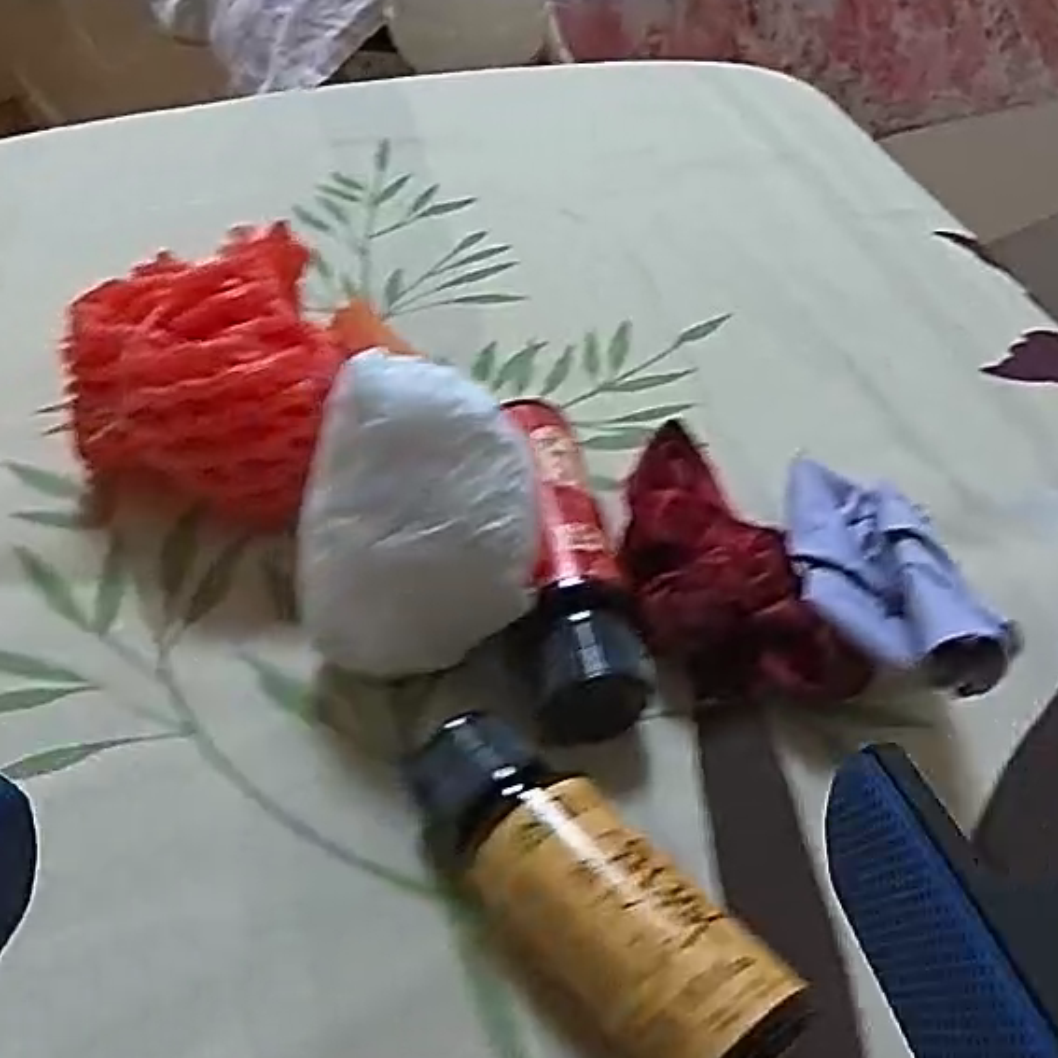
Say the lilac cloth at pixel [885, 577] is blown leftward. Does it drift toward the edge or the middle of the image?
the middle
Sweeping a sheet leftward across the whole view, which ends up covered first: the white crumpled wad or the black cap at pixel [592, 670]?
the black cap
